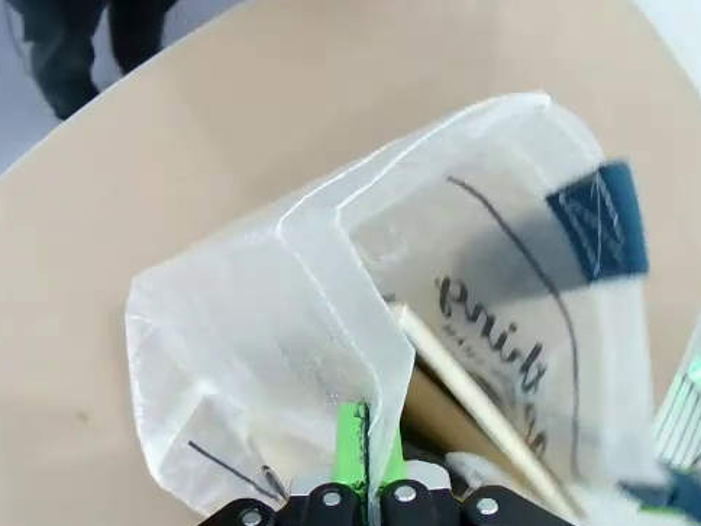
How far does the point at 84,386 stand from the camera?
0.320 meters

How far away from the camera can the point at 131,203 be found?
14.06 inches

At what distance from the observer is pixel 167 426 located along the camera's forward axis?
0.317m

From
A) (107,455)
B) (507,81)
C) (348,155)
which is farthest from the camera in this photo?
(507,81)

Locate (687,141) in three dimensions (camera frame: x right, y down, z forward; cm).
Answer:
(46.5, -17.9, 61.5)

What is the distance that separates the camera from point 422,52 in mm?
472

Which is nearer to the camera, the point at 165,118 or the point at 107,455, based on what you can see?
the point at 107,455

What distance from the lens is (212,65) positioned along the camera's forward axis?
39.8 cm

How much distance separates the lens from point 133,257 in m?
0.351

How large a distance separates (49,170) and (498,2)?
481 mm

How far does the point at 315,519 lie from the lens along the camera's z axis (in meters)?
0.097

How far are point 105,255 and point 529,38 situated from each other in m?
0.482

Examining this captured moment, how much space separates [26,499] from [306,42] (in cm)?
42.0

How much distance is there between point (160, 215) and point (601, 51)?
1.812 ft

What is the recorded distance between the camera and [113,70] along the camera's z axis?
1234mm

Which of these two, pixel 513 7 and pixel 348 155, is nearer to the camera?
pixel 348 155

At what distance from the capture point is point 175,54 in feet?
1.277

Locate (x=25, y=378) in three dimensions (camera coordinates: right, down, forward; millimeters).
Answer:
(-224, 74, 306)

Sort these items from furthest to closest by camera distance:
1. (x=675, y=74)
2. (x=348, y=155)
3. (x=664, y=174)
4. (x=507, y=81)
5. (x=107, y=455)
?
(x=675, y=74) → (x=664, y=174) → (x=507, y=81) → (x=348, y=155) → (x=107, y=455)

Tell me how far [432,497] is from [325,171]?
0.340 metres

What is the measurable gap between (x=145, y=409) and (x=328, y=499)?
247 mm

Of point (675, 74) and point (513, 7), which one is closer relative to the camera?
point (513, 7)

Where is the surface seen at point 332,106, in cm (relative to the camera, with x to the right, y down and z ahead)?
(-1.6, -13.1, 42.8)
